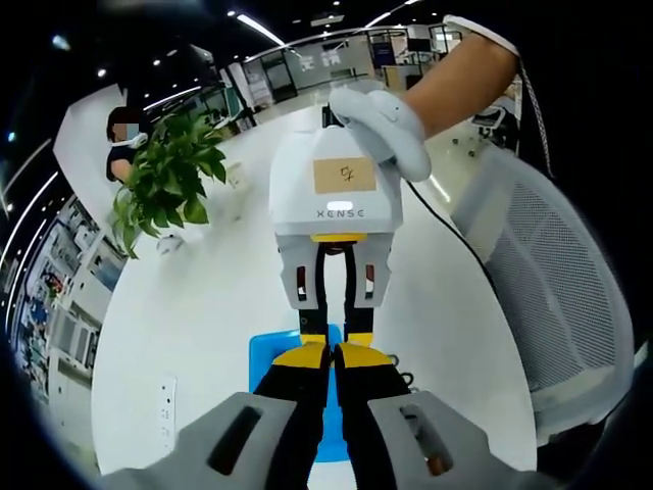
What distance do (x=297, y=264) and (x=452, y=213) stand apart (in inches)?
13.59

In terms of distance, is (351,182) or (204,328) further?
(204,328)

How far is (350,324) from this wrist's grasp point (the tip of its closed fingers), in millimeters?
45

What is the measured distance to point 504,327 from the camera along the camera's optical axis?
0.693ft

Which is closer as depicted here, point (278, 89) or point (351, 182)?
point (351, 182)

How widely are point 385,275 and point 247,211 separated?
1.629ft

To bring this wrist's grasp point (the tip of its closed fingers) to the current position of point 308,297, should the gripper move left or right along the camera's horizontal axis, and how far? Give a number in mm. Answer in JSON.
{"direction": "left", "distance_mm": 20}

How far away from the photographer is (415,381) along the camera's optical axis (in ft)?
0.70

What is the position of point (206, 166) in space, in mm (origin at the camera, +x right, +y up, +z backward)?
(-283, 181, -410)

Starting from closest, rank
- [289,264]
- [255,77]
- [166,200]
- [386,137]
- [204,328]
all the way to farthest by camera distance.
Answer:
[386,137], [289,264], [204,328], [166,200], [255,77]

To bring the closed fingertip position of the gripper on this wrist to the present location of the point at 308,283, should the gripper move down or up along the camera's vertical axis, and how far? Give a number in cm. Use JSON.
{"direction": "up", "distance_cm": 3.1}

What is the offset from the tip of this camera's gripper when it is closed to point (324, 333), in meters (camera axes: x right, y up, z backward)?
(-0.008, -0.010, -0.044)

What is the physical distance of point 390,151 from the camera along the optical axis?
0.09 metres

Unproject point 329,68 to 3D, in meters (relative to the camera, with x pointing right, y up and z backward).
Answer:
(-0.031, 4.618, -4.214)

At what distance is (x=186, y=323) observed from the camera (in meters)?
0.36

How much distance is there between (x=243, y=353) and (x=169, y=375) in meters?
0.20

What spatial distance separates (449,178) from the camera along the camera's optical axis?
1539 mm

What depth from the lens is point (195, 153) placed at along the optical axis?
1.262 feet

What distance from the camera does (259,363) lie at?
242mm

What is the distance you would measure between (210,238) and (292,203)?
0.54 metres

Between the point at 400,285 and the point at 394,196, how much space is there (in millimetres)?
241

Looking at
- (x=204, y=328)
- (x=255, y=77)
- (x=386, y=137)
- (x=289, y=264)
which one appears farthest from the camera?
(x=255, y=77)

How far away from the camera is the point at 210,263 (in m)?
0.46

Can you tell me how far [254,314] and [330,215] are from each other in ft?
1.02

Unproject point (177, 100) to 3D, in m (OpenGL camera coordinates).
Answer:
(-3.944, 3.745, -3.499)

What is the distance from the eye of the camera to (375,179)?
3.40 inches

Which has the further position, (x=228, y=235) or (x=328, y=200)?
(x=228, y=235)
